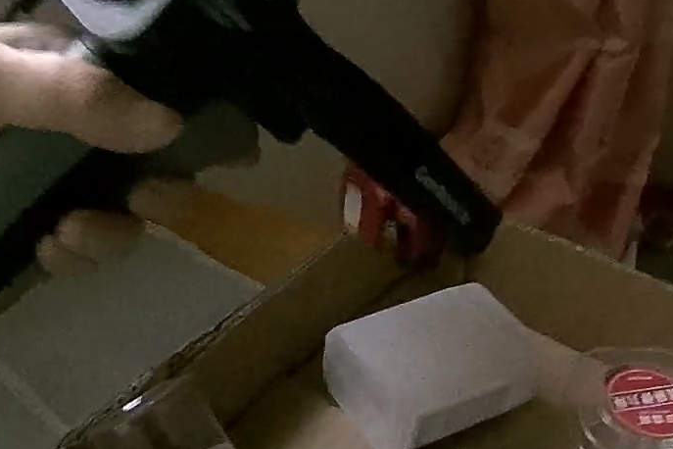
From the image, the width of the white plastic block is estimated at 9.2 cm.
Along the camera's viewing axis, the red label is 31.8 cm out.
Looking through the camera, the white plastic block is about 31.5 cm away.
